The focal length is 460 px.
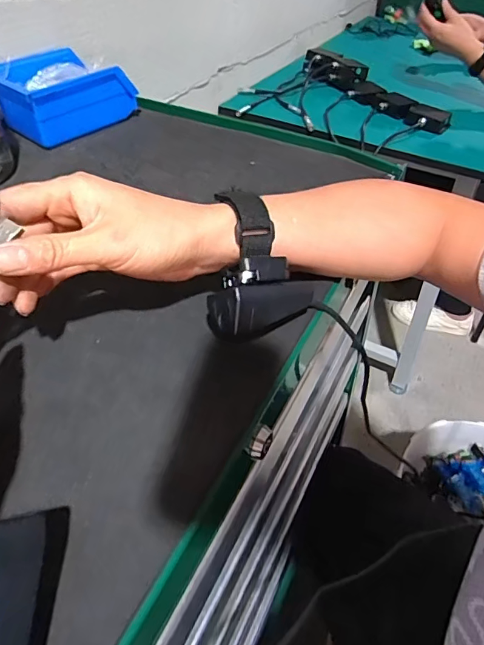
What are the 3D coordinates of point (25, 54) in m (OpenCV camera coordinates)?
(-0.263, -0.327, 0.541)

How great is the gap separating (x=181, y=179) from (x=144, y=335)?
0.766ft

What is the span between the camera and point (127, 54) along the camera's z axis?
0.682 m

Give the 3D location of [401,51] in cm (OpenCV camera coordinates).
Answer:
(46.1, -78.6, 119.9)

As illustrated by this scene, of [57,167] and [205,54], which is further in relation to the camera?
[205,54]

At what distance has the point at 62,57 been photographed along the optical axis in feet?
1.824

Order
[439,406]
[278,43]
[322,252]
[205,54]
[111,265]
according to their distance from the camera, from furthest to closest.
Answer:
1. [439,406]
2. [278,43]
3. [205,54]
4. [322,252]
5. [111,265]

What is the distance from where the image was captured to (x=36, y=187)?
0.872 feet

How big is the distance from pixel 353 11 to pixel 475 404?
130.2cm

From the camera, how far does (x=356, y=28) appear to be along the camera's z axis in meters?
1.342

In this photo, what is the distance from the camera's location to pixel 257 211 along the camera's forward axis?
0.297 metres

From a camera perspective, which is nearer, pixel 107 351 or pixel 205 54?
pixel 107 351

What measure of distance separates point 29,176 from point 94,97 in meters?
0.125

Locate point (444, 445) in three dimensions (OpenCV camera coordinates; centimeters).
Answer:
(41.7, 24.8, 94.6)

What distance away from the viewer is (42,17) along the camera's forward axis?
54.6cm

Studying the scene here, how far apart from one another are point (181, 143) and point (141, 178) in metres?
0.071

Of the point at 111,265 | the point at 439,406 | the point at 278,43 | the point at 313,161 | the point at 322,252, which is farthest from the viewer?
the point at 439,406

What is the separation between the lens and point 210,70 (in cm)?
87.3

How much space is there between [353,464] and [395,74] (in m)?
0.943

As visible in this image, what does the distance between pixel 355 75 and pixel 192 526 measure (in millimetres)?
1024

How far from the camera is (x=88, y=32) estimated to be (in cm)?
60.9

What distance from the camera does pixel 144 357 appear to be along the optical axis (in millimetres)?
321

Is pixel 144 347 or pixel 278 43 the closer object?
pixel 144 347
